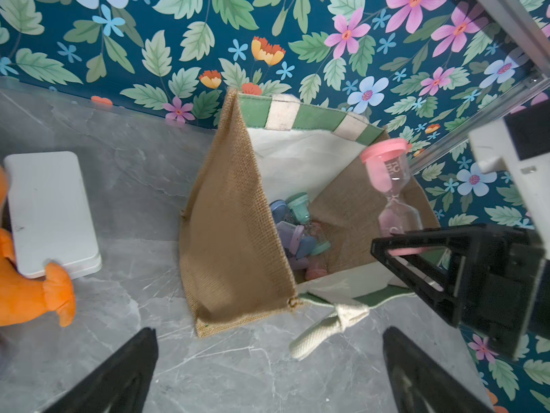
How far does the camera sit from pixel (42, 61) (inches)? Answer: 13.8
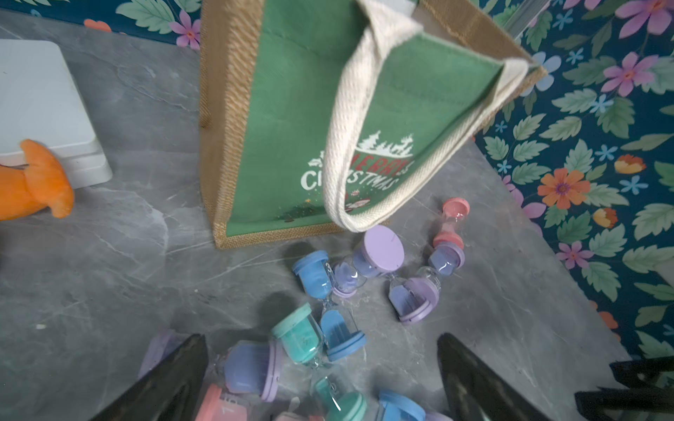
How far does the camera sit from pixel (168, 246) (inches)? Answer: 9.6
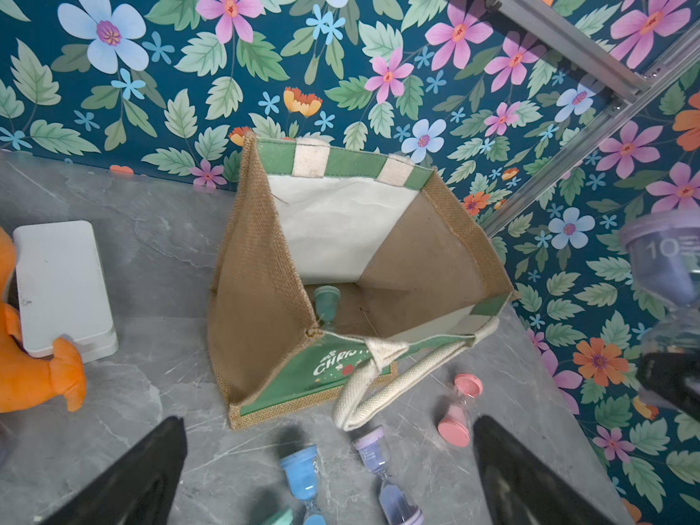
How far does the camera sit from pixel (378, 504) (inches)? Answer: 14.1
